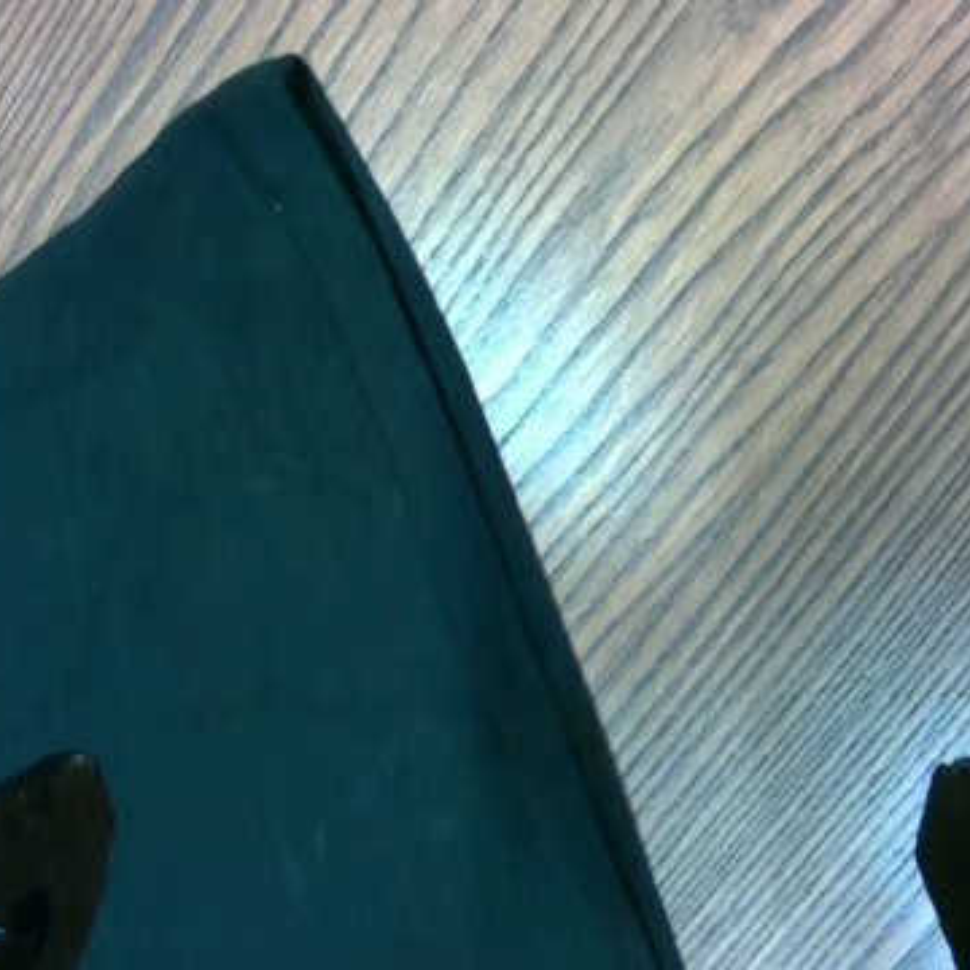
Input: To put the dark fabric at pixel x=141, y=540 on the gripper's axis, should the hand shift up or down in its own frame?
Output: down
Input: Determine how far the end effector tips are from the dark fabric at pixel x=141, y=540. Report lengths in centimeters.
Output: 16.5 centimeters
